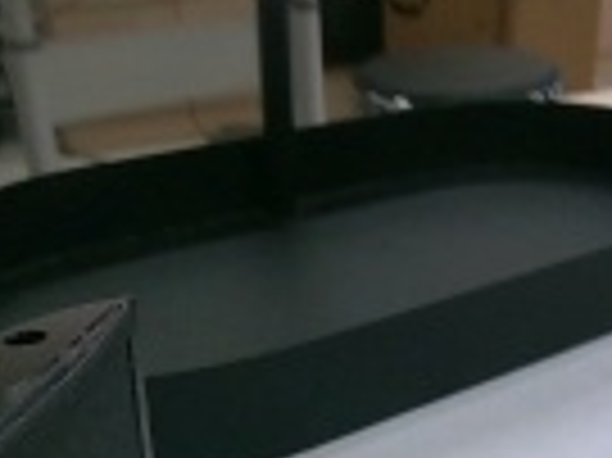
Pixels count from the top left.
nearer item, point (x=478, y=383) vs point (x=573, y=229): point (x=478, y=383)
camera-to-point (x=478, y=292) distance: 254 millimetres
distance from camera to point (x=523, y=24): 2226 millimetres
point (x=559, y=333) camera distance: 276 millimetres
